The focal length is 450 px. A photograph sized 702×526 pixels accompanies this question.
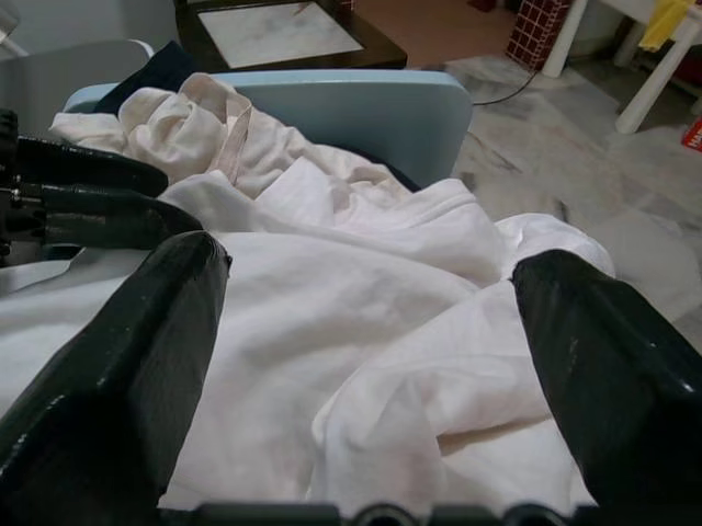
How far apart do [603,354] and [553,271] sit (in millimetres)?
23

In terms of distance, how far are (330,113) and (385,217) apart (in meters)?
0.193

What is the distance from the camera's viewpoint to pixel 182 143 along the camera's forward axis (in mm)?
287

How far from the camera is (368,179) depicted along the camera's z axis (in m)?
0.358

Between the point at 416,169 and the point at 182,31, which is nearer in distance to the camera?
the point at 416,169

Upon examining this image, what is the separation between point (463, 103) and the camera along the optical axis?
432 mm

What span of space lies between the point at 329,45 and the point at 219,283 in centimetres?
91.1

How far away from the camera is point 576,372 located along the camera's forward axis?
76mm

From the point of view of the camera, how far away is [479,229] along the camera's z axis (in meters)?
0.243

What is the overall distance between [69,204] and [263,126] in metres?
0.184

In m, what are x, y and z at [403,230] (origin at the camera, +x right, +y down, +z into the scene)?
(0.028, -0.016, 0.237)

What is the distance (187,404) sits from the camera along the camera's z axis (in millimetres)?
76

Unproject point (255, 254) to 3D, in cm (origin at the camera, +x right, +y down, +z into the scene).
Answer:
(-4.2, -0.3, 19.6)

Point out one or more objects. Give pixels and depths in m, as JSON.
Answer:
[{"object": "cloth", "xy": [362, 318], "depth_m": 0.192}]

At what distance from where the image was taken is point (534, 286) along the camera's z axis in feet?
0.306

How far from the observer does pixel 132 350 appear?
0.196ft

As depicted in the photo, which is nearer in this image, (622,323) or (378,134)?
(622,323)

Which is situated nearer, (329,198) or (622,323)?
(622,323)
